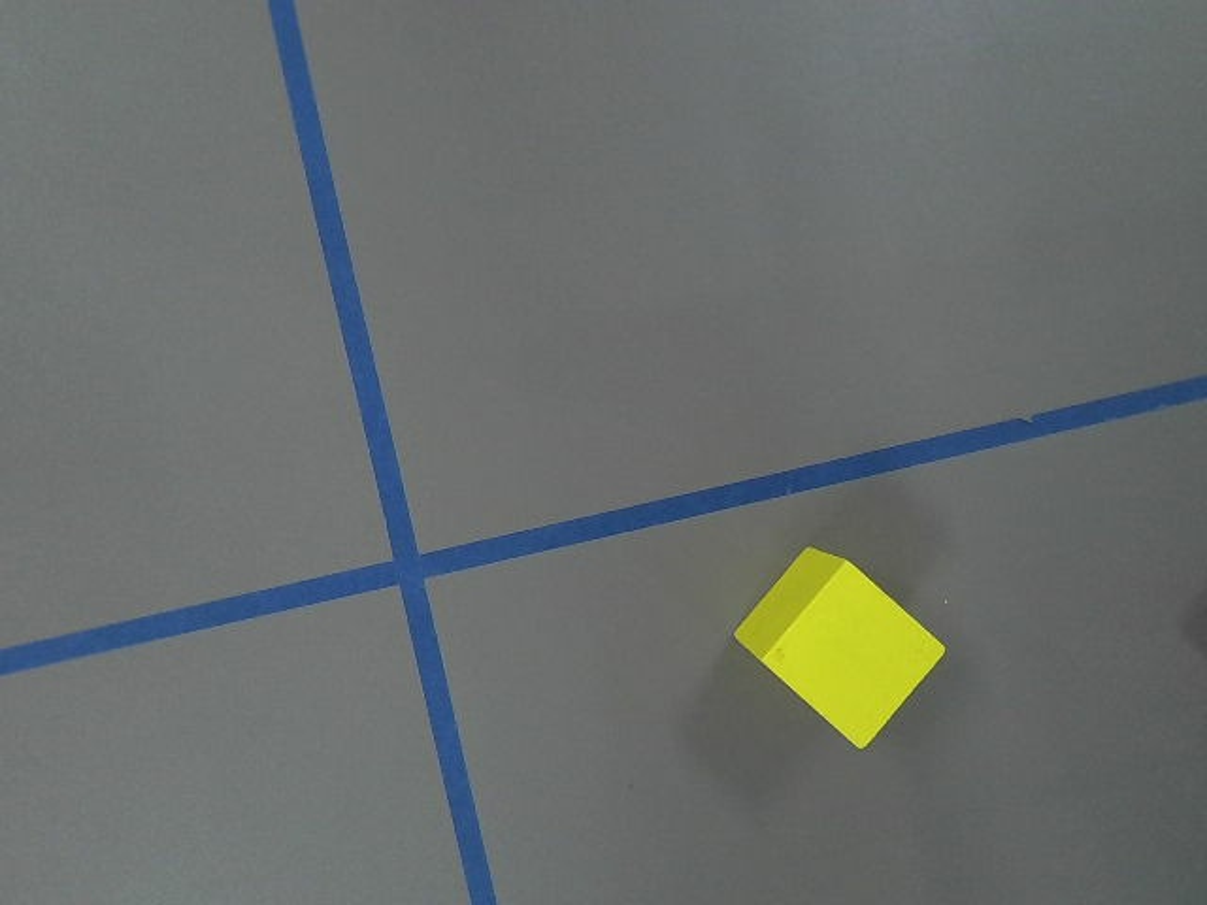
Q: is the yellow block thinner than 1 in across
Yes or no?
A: no
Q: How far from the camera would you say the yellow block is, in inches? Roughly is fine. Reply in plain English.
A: 12 in or so.
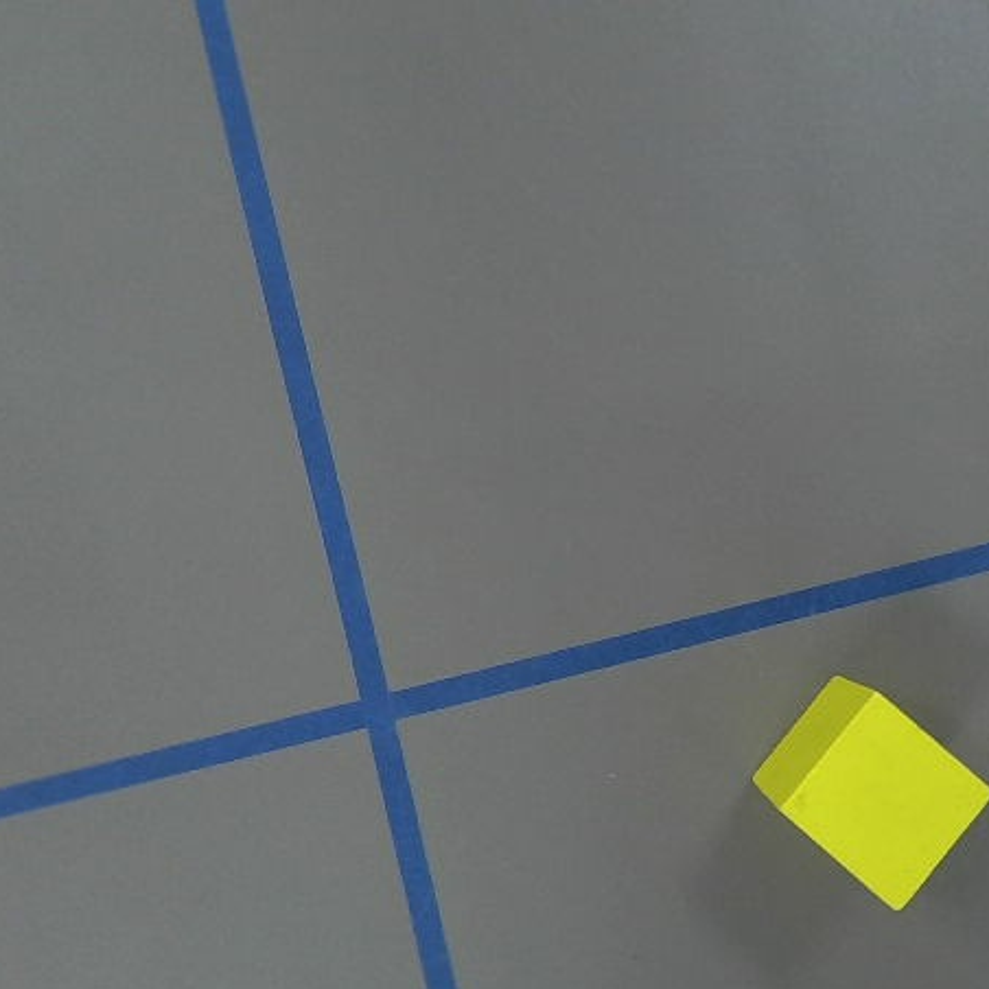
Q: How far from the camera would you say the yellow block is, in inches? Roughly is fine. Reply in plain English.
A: 13 in or so.
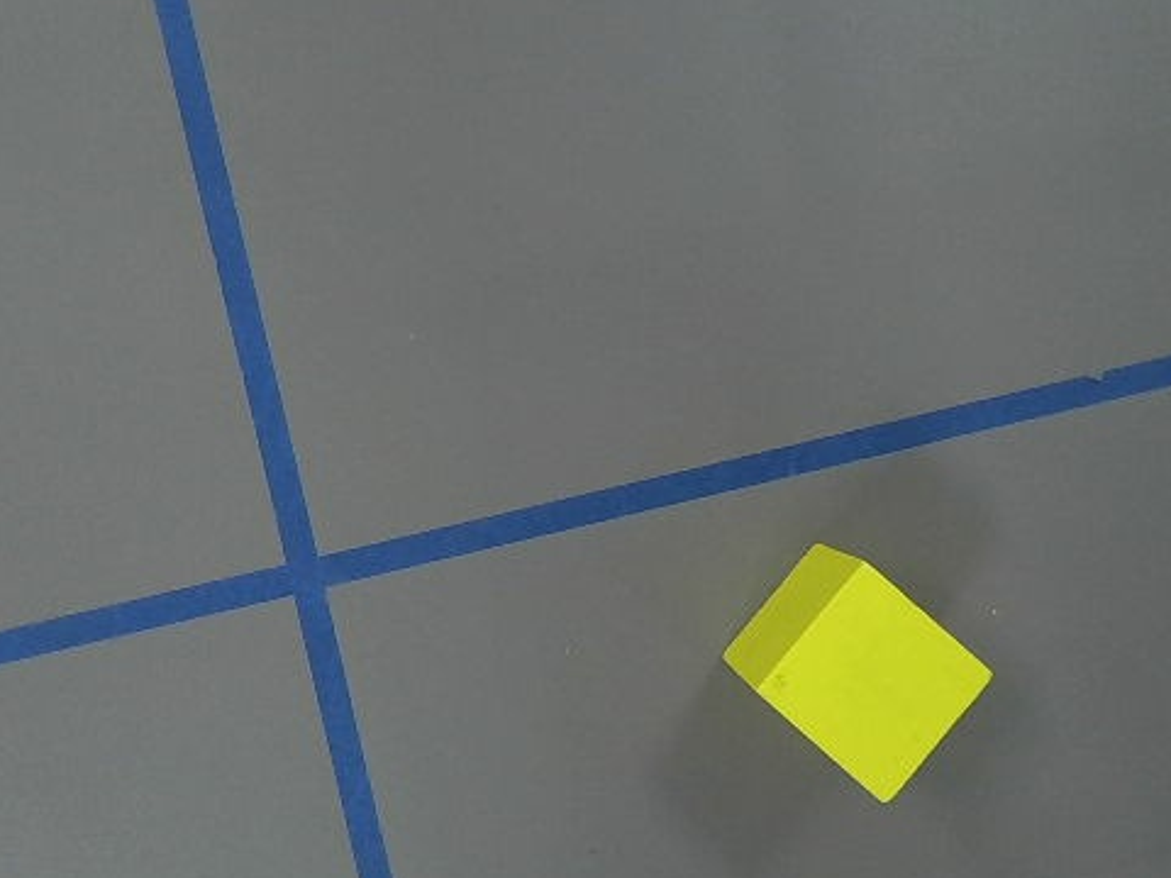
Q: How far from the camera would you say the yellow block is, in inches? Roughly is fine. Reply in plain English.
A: 13 in or so.
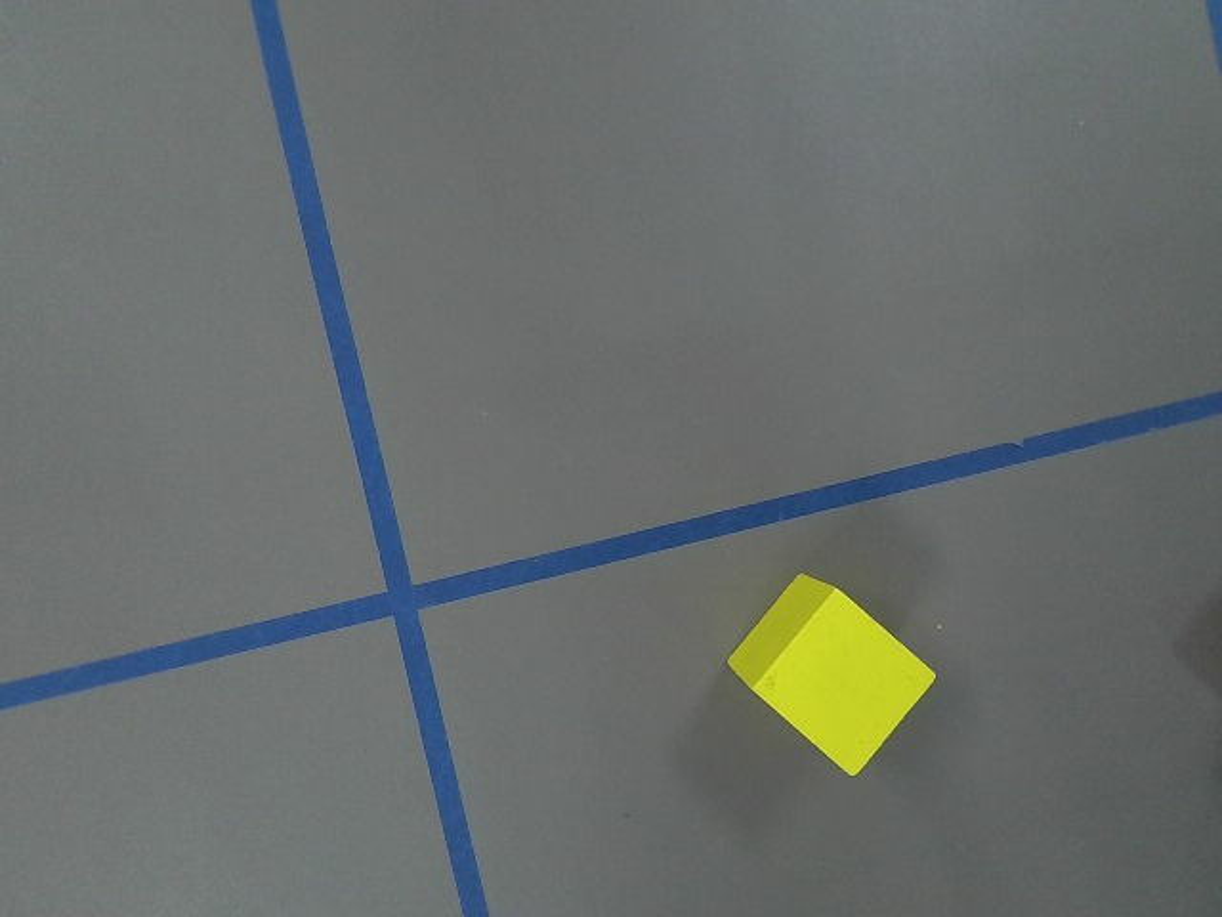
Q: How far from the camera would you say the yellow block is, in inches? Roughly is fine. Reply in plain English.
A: 13 in or so.
